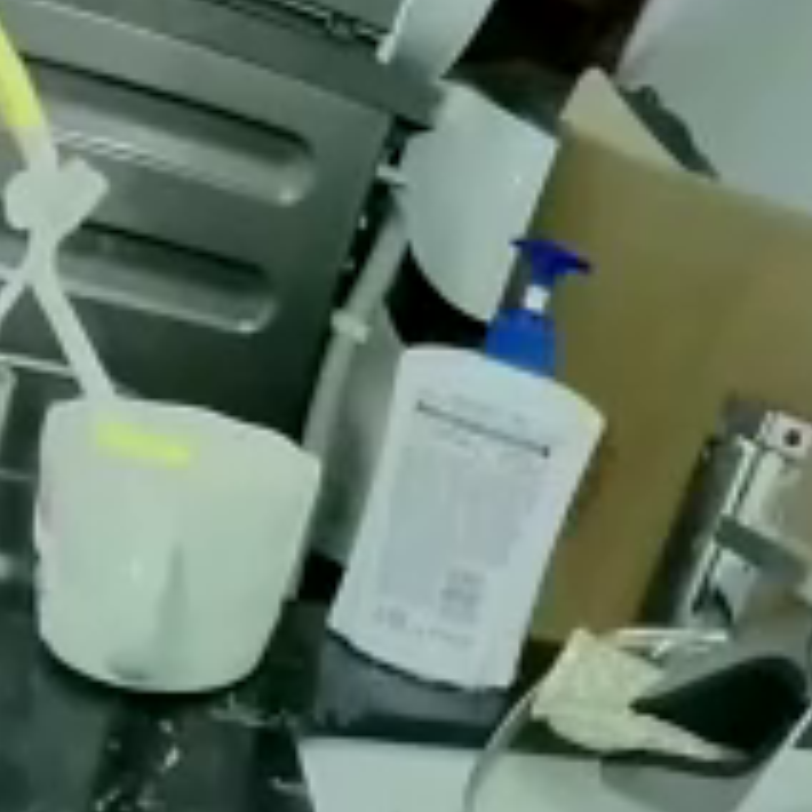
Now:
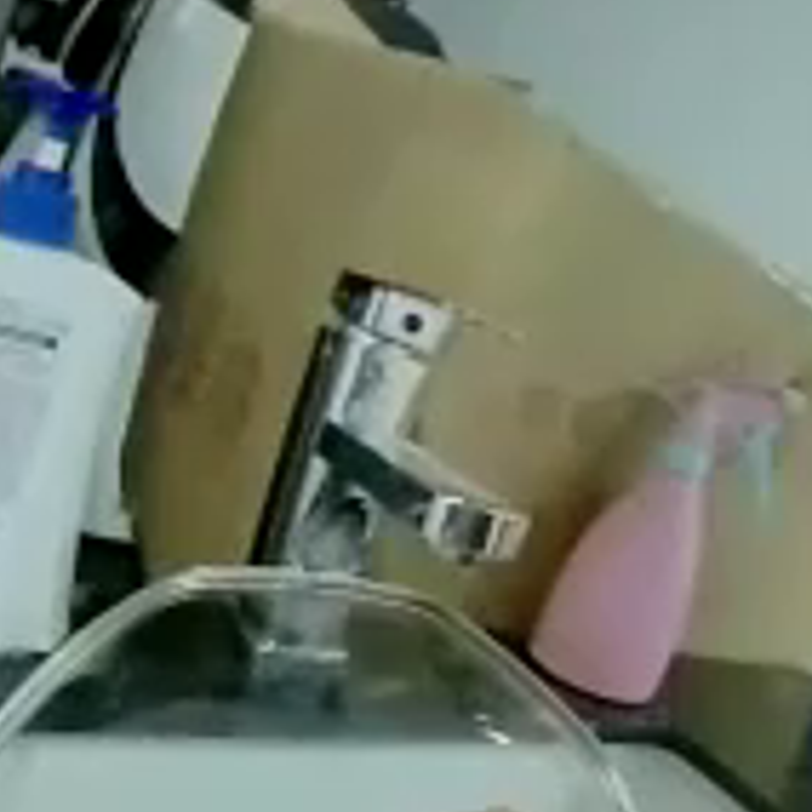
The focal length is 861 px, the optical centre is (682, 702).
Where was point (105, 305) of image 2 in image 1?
[582, 422]
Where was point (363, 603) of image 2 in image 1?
[733, 660]
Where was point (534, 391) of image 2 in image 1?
out of view
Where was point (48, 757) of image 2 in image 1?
[512, 773]
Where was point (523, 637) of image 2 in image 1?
out of view
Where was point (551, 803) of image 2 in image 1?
out of view
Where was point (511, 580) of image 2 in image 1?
out of view
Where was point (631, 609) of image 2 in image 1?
out of view
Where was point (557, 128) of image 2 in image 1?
out of view
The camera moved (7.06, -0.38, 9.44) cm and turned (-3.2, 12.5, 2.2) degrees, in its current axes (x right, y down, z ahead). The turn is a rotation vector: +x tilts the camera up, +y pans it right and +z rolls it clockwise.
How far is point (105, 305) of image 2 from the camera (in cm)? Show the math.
Same point in image 1: (582, 422)
Lens distortion: too large to triangulate
Depth by eye ≈ 24.9 cm
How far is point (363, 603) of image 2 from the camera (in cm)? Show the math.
Same point in image 1: (733, 660)
Lens distortion: too large to triangulate
Depth by eye ≈ 39.0 cm
